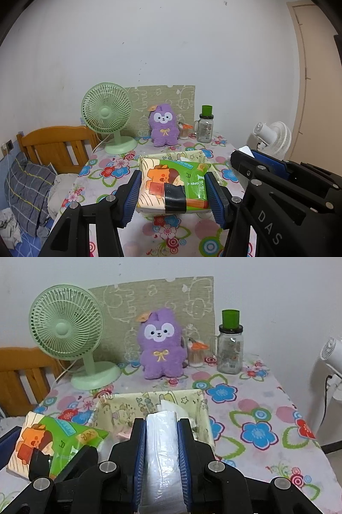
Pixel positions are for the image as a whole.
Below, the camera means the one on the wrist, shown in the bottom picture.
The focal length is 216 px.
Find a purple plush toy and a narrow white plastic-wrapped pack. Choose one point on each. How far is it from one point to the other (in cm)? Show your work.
Purple plush toy: at (163, 348), depth ≈ 62.7 cm
Narrow white plastic-wrapped pack: at (163, 453), depth ≈ 10.1 cm
Gap across the image ≈ 10.6 cm
Depth gap = 62.7 - 10.1 = 52.6 cm
Distance = √(gap across the image² + depth gap²) = √(10.6² + 52.6²) = 53.7 cm
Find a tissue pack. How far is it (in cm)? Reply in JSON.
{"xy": [51, 439], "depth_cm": 12.4}
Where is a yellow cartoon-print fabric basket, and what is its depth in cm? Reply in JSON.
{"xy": [124, 408], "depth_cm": 41.1}
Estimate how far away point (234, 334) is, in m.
0.57
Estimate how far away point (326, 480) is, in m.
0.25
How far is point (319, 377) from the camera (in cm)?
76.1
